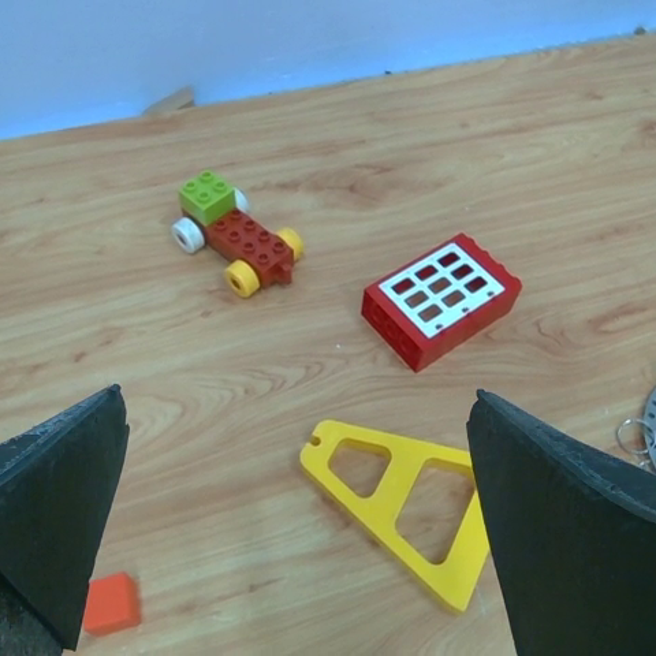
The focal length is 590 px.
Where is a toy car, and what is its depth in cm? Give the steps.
Position in the image: (217, 226)
Edge pixels: (179, 198), (290, 281)
Span in pixels = √((290 − 179)² + (281 − 198)²) = 139 px
Actual span ≈ 11.0 cm
Depth = focal length × actual span / span in pixels = 590 × 11.0 / 139 = 46.7 cm
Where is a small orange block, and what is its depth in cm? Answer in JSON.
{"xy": [112, 593], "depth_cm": 31.7}
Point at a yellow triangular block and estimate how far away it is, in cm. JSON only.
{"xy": [451, 577], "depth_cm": 33.0}
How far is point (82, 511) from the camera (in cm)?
11.8
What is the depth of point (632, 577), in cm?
7.7
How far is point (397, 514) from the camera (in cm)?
34.9
